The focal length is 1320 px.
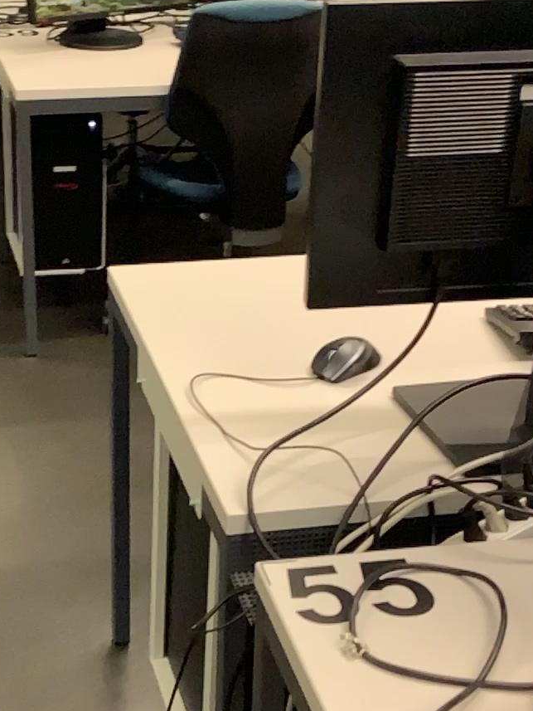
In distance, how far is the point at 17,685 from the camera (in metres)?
2.28

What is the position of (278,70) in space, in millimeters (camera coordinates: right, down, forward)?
(28, -690, 3218)

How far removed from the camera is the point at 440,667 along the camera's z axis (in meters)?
1.22

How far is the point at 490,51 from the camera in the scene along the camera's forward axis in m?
1.48

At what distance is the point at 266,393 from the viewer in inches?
67.3

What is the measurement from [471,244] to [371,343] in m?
0.33

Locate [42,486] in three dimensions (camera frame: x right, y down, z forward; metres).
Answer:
(-0.50, 0.29, 2.91)

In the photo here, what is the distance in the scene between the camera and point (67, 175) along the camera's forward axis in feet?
11.9

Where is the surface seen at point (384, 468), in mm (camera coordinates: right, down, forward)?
(135, 130, 1542)

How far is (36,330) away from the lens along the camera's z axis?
368 cm

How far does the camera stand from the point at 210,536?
150 cm

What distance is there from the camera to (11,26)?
3.88 metres

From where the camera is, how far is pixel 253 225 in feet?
11.0
